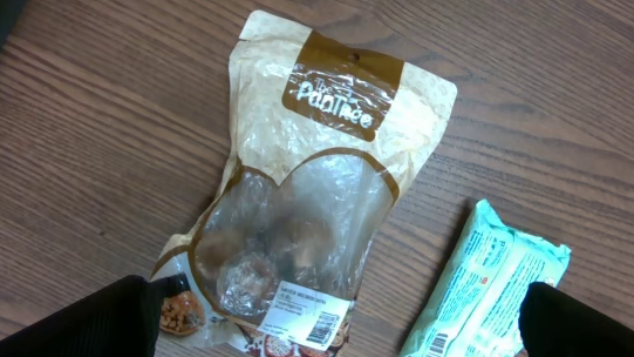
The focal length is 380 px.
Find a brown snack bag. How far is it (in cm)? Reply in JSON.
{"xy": [341, 110], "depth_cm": 25.2}
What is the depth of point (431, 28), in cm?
27.8
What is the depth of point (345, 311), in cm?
24.4
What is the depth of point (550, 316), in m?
0.084
